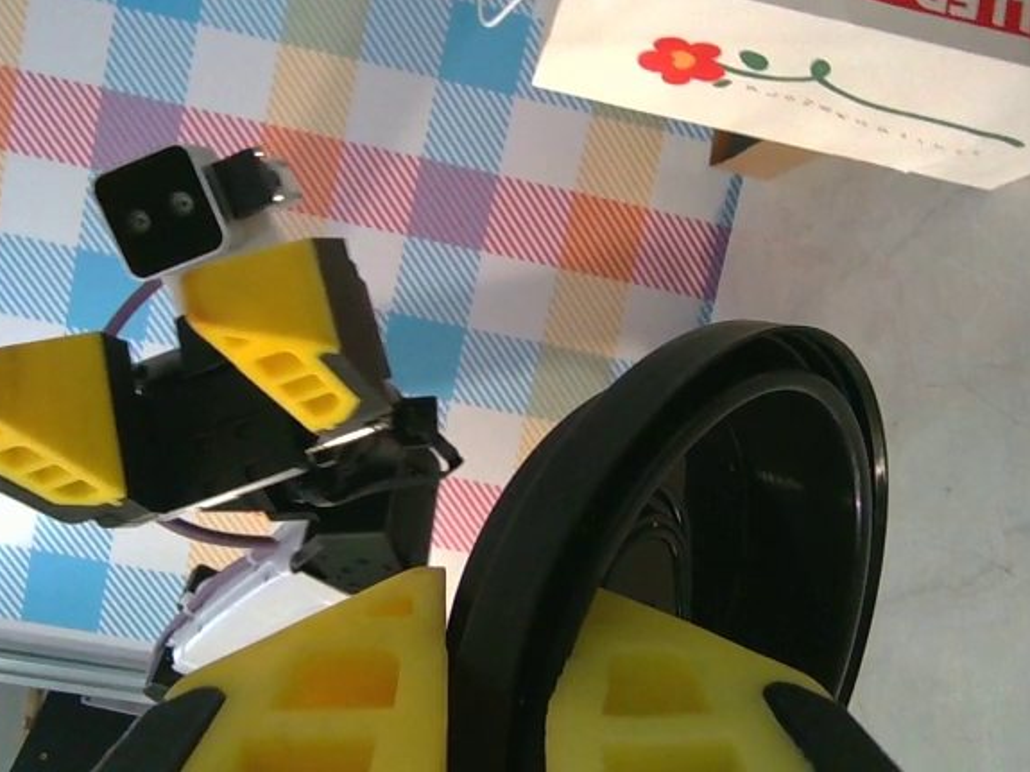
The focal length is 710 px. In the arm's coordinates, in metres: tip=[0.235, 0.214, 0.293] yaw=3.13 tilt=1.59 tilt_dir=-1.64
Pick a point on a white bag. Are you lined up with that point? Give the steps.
White bag: pixel (796, 76)
Going straight down, the gripper lands: right of the image
Gap right in the image ≈ 0.091 m, ignoring height (the point only appears left of the landing spot because of the viewpoint)
Gap up in the image ≈ 0.271 m
Image right, in the arm's axes = (cos(yaw), sin(yaw)) = (cos(3.13), sin(3.13)) = (-1.000, 0.012)
Image up, in the arm's axes = (-sin(yaw), cos(yaw)) = (-0.012, -1.000)
Move = gap right × image right + gap up × image up = 0.091 × (-1.000, 0.012) + 0.271 × (-0.012, -1.000) = (-0.094, -0.270) m
Target = tip + move = (0.235, 0.214) + (-0.094, -0.270) = (0.141, -0.056) m
Distance to move = √((-0.094)² + (-0.270)²) = 0.286 m
Lined up (within 0.02 m)? 0.286 ≥ 0.02, so no
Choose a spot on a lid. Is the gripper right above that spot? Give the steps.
Lid: pixel (722, 450)
Going straight down, the gripper lands: right of the image
Gap right in the image ≈ 0.005 m, ignoring height (the point only appears left of the landing spot because of the viewpoint)
Gap up in the image ≈ 0.050 m
Image right, in the arm's axes = (cos(yaw), sin(yaw)) = (cos(3.13), sin(3.13)) = (-1.000, 0.012)
Image up, in the arm's axes = (-sin(yaw), cos(yaw)) = (-0.012, -1.000)
Move = gap right × image right + gap up × image up = 0.005 × (-1.000, 0.012) + 0.050 × (-0.012, -1.000) = (-0.006, -0.050) m
Target = tip + move = (0.235, 0.214) + (-0.006, -0.050) = (0.229, 0.164) m
Distance to move = √((-0.006)² + (-0.050)²) = 0.050 m
Lined up (within 0.02 m)? 0.050 ≥ 0.02, so no
